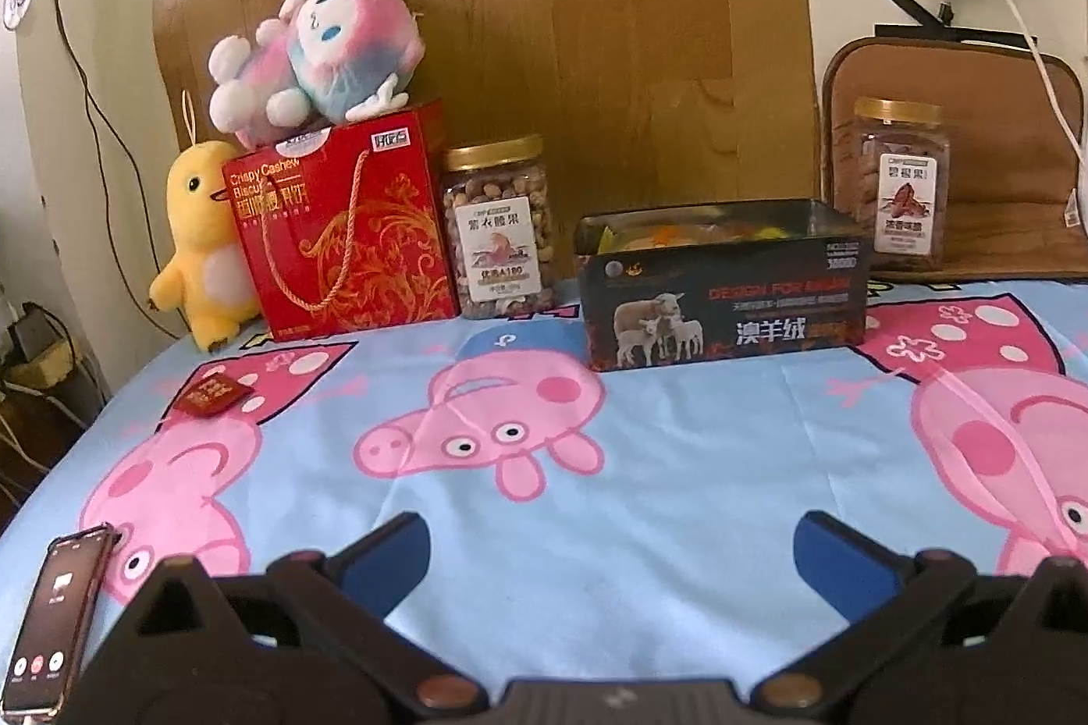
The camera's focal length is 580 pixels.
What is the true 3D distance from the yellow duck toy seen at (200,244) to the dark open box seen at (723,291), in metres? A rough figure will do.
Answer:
Roughly 0.51 metres
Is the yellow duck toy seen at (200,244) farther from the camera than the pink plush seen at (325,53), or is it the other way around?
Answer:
The yellow duck toy
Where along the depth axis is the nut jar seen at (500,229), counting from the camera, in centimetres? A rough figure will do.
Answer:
Roughly 47 centimetres
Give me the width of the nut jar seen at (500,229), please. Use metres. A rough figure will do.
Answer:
Roughly 0.09 metres
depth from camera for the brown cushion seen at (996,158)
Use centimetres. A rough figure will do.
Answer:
Roughly 54 centimetres
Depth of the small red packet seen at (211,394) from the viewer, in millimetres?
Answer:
Roughly 418 millimetres
